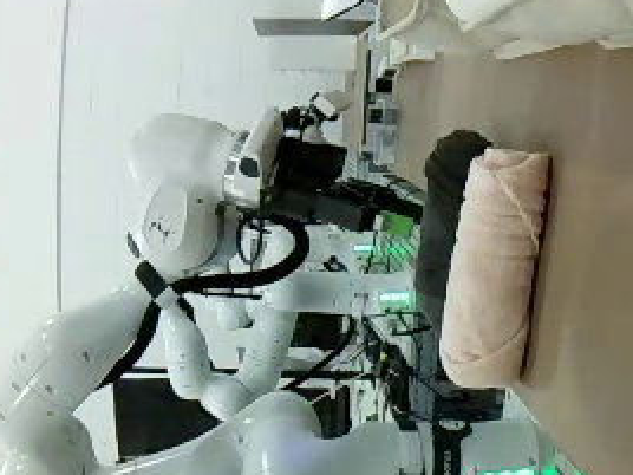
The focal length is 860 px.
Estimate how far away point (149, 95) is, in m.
4.717
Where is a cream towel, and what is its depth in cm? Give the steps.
Position in the image: (485, 336)
Edge pixels: (477, 386), (509, 152)
Size in pixels = √((509 - 477)² + (386 - 152)²) = 236 px
Physical size ≈ 21.0 cm
Distance from the camera = focal length · physical size / size in pixels = 860 · 21.0 / 236 = 76.5 cm
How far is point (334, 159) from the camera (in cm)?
92.2
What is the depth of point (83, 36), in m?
4.501
